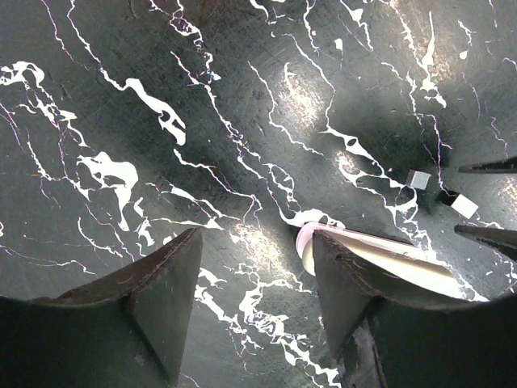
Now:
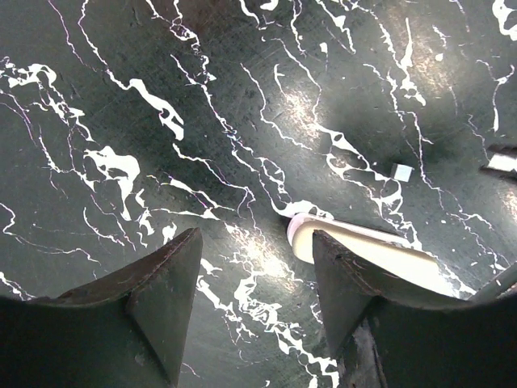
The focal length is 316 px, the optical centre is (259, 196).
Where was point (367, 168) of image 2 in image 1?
[382, 175]
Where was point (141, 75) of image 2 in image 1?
[139, 74]
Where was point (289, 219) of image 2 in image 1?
[298, 229]
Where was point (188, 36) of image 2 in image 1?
[190, 31]
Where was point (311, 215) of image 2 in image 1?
[321, 224]
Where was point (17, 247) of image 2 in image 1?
[7, 260]
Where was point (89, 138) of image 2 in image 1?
[82, 143]
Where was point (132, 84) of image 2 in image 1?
[128, 84]
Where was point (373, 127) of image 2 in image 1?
[390, 131]
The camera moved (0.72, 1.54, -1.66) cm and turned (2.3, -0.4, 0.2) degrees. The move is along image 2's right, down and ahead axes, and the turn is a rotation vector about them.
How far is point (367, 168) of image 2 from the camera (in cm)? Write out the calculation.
Match in image 1: (382, 175)
Lens distortion: small
Corrected for the turn = (382, 175) rotated by (-2.3, 0.4, -0.2) degrees = (384, 187)
Parallax in y = 187 - 168 = 19 px
Pixels from centre = 187 - 196 = -9 px
Depth = (focal length × move down - pixels from centre × move ahead) / parallax = (316 × 1.54 - (-9) × (-1.66)) / 19 = (486.64 - 14.94) / 19 = 471.7 / 19 = 24.8 cm
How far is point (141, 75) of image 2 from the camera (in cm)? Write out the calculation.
Match in image 1: (139, 74)
Lens distortion: small
Corrected for the turn = (139, 74) rotated by (-2.3, 0.4, -0.2) degrees = (143, 89)
Parallax in y = 89 - 75 = 14 px
Pixels from centre = 89 - 196 = -107 px
Depth = (focal length × move down - pixels from centre × move ahead) / parallax = (316 × 1.54 - (-107) × (-1.66)) / 14 = (486.64 - 177.62) / 14 = 309.02 / 14 = 22.1 cm
